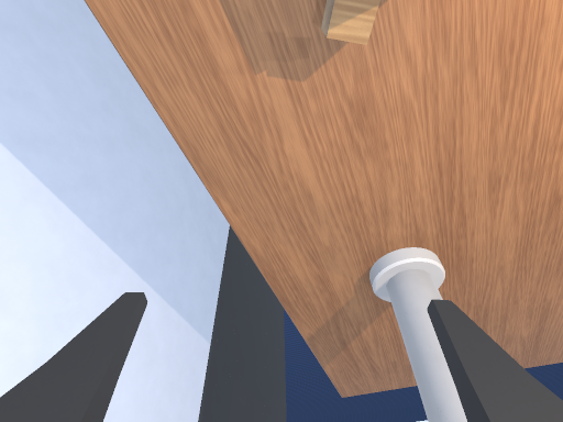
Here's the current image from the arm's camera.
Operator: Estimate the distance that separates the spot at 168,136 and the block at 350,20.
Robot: 92.8cm
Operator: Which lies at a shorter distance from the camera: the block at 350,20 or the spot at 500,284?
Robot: the block at 350,20
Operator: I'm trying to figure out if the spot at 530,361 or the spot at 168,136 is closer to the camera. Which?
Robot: the spot at 530,361
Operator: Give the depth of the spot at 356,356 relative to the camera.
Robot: 56.3cm
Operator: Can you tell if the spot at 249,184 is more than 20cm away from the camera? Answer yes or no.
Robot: yes
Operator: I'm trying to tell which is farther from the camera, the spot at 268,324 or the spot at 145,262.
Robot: the spot at 268,324
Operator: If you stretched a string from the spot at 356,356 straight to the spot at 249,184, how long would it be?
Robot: 40.7cm
